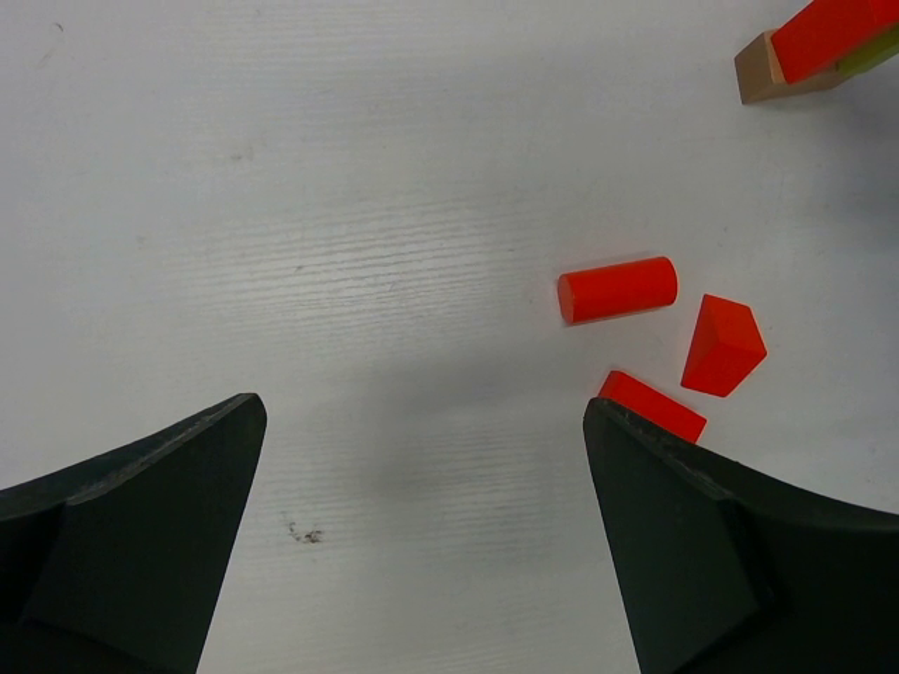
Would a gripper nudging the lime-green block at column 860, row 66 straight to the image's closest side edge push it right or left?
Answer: right
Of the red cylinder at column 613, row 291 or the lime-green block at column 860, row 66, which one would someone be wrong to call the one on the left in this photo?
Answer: the lime-green block
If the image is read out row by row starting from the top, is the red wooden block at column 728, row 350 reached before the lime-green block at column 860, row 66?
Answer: no
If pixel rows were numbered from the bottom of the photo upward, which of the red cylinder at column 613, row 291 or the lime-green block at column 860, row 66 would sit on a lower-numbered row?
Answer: the red cylinder
